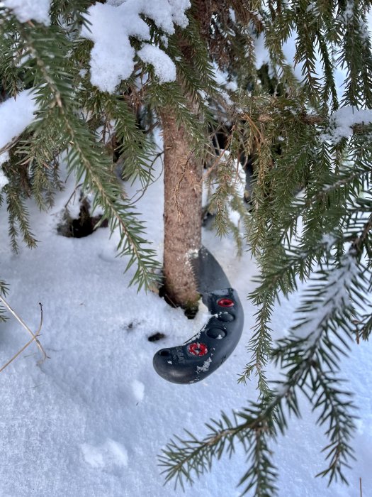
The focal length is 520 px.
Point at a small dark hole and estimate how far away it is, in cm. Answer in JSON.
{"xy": [81, 223], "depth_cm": 88.4}
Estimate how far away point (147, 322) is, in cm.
75.1
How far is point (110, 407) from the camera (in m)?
0.643
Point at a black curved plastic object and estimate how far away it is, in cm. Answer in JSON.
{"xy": [205, 341], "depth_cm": 67.7}
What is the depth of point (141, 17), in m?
0.484
